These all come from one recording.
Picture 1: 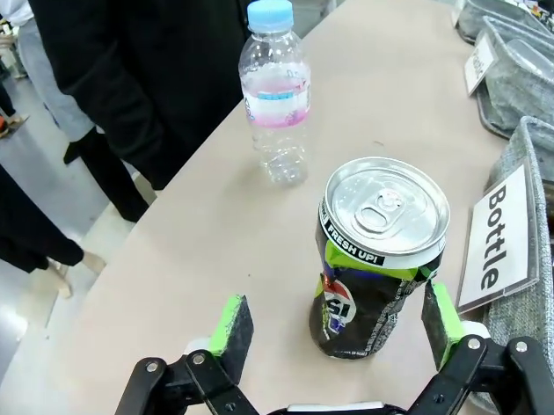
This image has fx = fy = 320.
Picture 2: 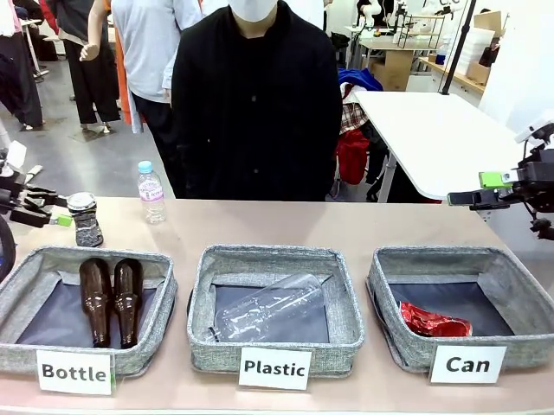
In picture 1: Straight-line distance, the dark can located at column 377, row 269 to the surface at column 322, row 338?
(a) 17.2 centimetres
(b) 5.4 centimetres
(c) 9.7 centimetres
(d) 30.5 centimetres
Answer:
c
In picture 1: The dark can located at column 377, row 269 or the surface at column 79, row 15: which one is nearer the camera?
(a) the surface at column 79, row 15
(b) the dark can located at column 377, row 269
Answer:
b
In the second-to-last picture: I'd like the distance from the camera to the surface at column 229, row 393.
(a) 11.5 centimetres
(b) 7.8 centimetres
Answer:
b
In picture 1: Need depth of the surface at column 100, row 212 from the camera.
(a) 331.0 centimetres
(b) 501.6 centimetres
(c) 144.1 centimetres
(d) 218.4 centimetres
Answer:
c
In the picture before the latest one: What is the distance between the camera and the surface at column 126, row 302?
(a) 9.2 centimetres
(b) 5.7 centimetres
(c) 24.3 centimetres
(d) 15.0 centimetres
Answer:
c
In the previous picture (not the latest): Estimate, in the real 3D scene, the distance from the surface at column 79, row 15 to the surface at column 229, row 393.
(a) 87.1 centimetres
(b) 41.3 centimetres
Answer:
b
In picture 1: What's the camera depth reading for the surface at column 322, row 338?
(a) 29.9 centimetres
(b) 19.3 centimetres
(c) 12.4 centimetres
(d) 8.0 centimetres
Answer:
b
